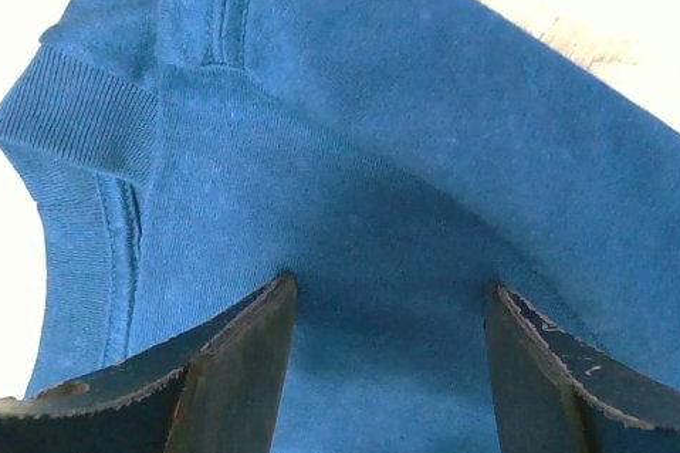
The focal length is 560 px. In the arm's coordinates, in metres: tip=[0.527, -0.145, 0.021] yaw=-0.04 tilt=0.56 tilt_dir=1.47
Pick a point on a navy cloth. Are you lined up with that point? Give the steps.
Navy cloth: pixel (256, 97)
Spot straight below the gripper: (387, 288)
Gap right in the image ≈ -0.033 m
Gap up in the image ≈ 0.051 m
Image right, in the arm's axes = (cos(yaw), sin(yaw)) = (cos(-0.04), sin(-0.04)) = (0.999, -0.040)
Image up, in the arm's axes = (-sin(yaw), cos(yaw)) = (0.040, 0.999)
Move = gap right × image right + gap up × image up = -0.033 × (0.999, -0.040) + 0.051 × (0.040, 0.999) = (-0.031, 0.052) m
New position = tip + move = (0.527, -0.145) + (-0.031, 0.052) = (0.496, -0.093) m
Length of the move = √((-0.031)² + 0.052²) = 0.061 m
Lined up (within 0.02 m)? 0.061 ≥ 0.02, so no
